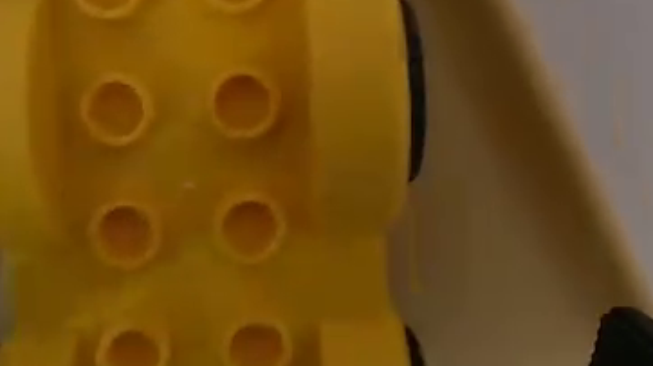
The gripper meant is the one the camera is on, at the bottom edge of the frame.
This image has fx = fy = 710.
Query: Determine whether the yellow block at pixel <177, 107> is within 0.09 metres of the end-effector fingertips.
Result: yes
